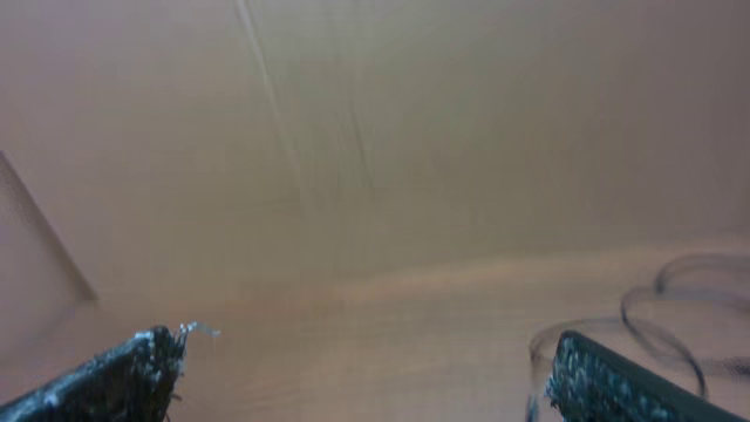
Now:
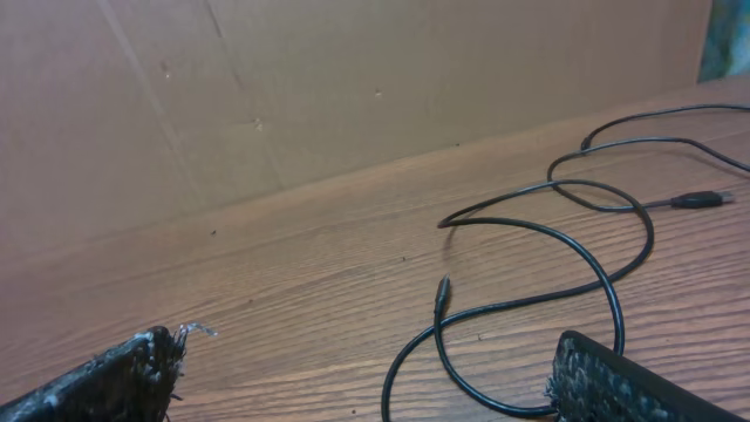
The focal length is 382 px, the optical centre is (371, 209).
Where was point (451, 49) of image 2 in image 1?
[547, 183]
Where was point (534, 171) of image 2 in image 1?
[610, 300]
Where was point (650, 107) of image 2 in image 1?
[727, 247]
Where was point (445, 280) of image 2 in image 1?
[532, 397]
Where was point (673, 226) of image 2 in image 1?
[723, 390]
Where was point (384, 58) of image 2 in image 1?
[490, 184]
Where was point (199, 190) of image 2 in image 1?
[327, 261]
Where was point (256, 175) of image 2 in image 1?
[373, 256]
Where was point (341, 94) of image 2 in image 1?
[451, 206]
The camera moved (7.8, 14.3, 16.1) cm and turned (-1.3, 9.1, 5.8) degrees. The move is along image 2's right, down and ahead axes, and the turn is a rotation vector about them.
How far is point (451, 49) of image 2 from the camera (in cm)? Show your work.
In image 1: (547, 183)
Lens distortion: small
With the camera's turn undone = (547, 183) rotated by (1.3, -9.1, -5.8) degrees = (475, 162)
Parallax in y = 162 - 49 = 113 px
Pixels from centre = 162 - 209 = -47 px
Depth = (focal length * move down - pixels from centre * move ahead) / parallax = (382 * 14.3 - (-47) * 16.1) / 113 = (5462.6 - (-756.7)) / 113 = 6219.3 / 113 = 55.0 cm
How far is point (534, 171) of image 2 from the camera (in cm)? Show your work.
In image 1: (610, 300)
Lens distortion: small
With the camera's turn undone = (610, 300) rotated by (1.3, -9.1, -5.8) degrees = (539, 264)
Parallax in y = 264 - 171 = 93 px
Pixels from centre = 264 - 209 = 55 px
Depth = (focal length * move down - pixels from centre * move ahead) / parallax = (382 * 14.3 - 55 * 16.1) / 93 = (5462.6 - 885.5) / 93 = 4577.1 / 93 = 49.2 cm
